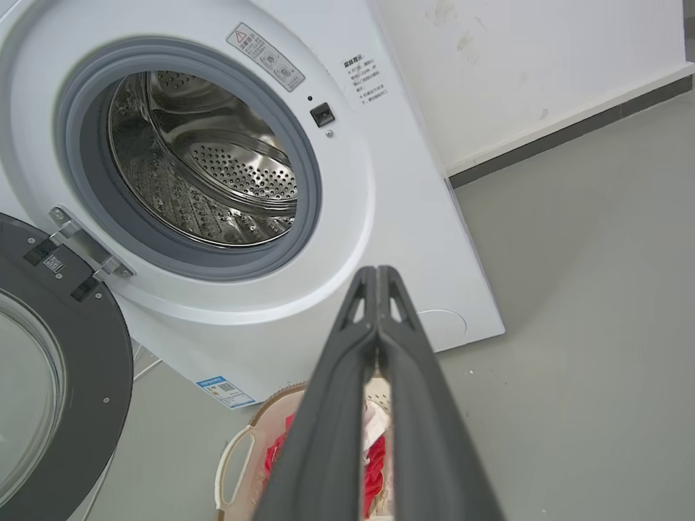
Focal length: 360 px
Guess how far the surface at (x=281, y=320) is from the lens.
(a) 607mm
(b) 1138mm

(a) 607mm

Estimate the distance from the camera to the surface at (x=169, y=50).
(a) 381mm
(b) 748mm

(a) 381mm

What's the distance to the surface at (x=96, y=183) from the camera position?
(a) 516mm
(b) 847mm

(a) 516mm

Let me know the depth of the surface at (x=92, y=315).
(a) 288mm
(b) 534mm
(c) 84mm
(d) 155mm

(b) 534mm

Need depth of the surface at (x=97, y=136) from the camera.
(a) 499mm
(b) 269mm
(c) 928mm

(a) 499mm

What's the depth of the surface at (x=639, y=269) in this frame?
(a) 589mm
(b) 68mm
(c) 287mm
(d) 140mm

(a) 589mm

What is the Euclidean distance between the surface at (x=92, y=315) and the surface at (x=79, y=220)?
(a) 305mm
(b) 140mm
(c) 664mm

(b) 140mm

